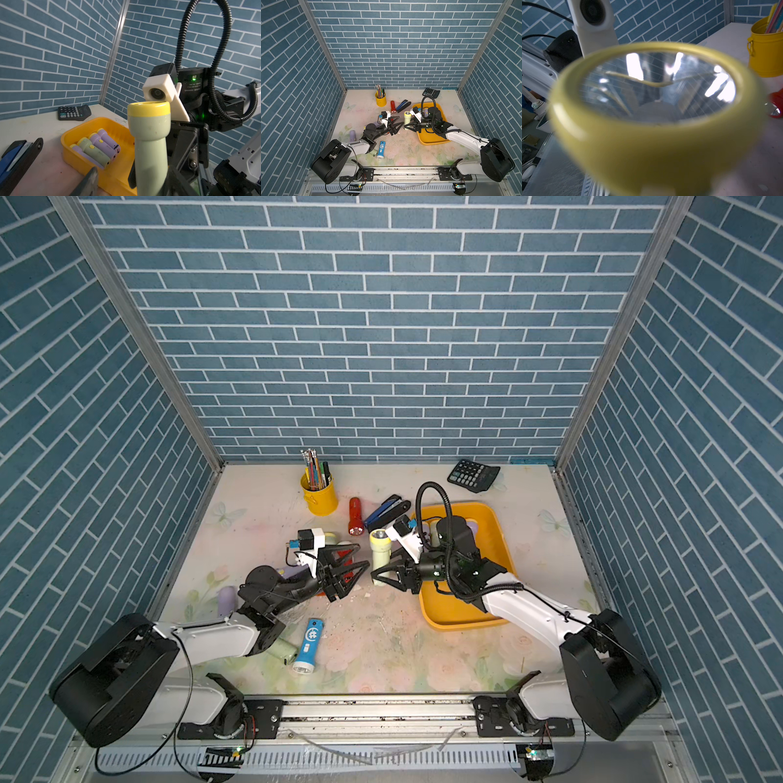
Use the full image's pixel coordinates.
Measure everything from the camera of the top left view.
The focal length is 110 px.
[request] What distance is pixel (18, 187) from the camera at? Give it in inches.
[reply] 9.4 in, roughly.
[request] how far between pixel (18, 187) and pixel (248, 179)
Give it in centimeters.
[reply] About 59.4 cm apart.
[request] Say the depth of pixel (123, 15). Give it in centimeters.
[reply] Estimated at 73.6 cm.
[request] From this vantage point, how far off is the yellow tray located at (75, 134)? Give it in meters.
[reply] Roughly 0.363 m from the viewpoint.
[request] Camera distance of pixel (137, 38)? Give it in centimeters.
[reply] That's 72.6 cm.
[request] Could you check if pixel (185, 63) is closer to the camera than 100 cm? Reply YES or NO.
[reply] YES
